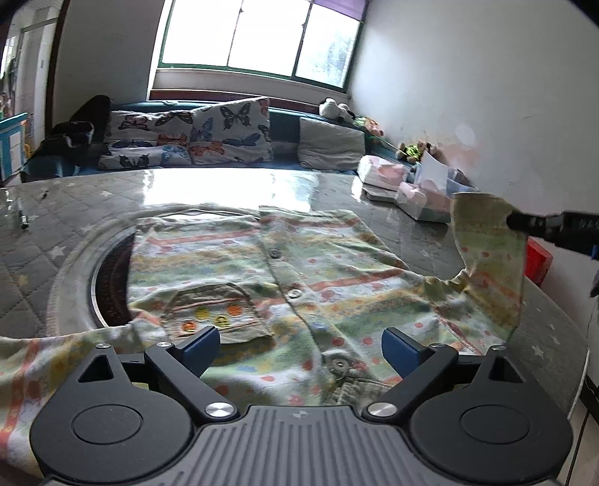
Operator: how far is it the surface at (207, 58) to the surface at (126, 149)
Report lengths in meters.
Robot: 1.46
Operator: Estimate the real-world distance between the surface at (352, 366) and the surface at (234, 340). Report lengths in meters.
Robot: 0.09
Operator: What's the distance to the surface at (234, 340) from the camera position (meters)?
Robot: 0.21
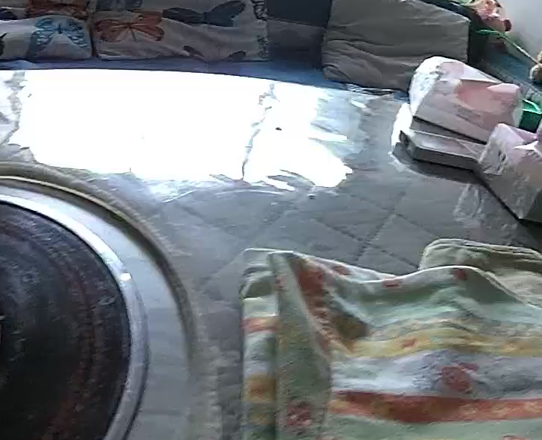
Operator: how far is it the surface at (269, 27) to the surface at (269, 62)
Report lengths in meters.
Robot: 0.15
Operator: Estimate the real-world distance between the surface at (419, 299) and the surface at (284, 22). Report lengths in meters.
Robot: 1.86
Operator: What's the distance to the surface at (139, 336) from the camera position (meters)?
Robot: 0.23
